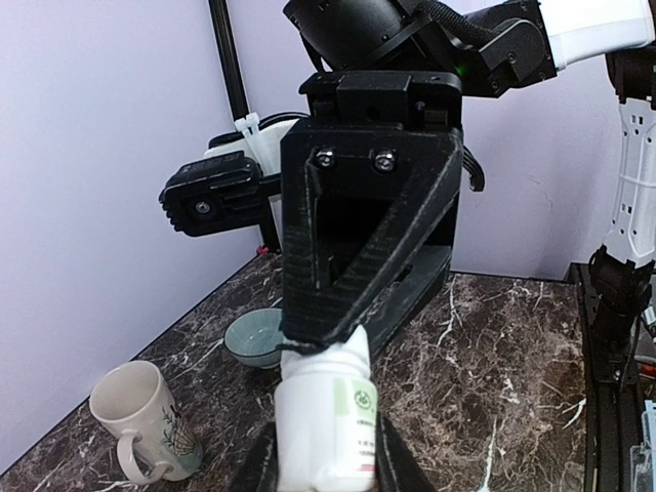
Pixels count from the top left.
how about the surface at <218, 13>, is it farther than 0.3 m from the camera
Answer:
Yes.
